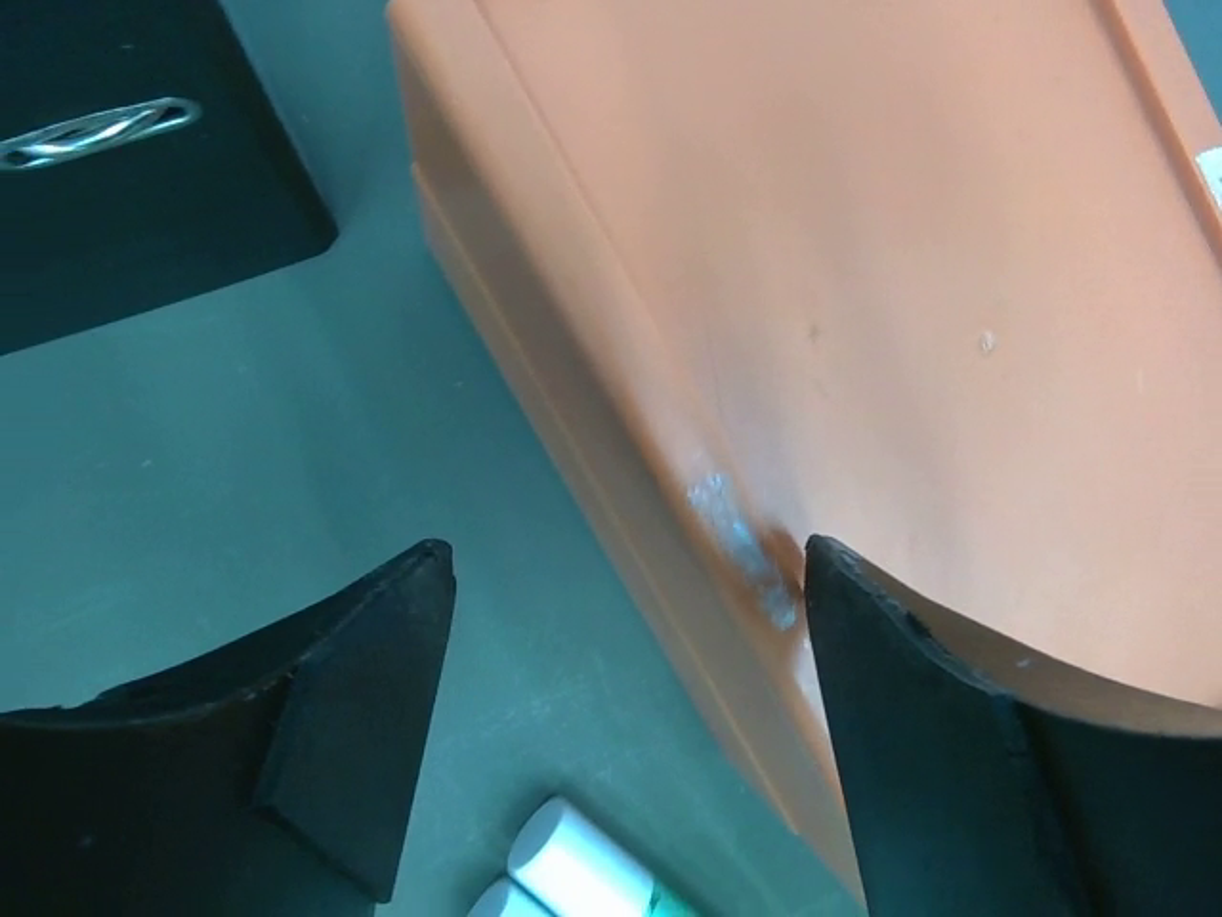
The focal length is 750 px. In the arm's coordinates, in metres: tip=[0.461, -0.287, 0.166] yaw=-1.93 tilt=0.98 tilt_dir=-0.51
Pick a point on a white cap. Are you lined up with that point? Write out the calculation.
White cap: pixel (562, 858)
Where the gripper would land if it went straight down: (549, 542)
Error right in the image ≈ 0.003 m
Error up in the image ≈ -0.109 m
Image right, in the arm's axes = (cos(yaw), sin(yaw)) = (cos(-1.93), sin(-1.93)) = (-0.352, -0.936)
Image up, in the arm's axes = (-sin(yaw), cos(yaw)) = (0.936, -0.352)
Move = error right × image right + error up × image up = 0.003 × (-0.352, -0.936) + (-0.109) × (0.936, -0.352) = (-0.103, 0.036) m
Target = tip + move = (0.461, -0.287) + (-0.103, 0.036) = (0.358, -0.251) m
Distance to move = √((-0.103)² + 0.036²) = 0.109 m
Lined up (within 0.02 m)? 0.109 ≥ 0.02, so no
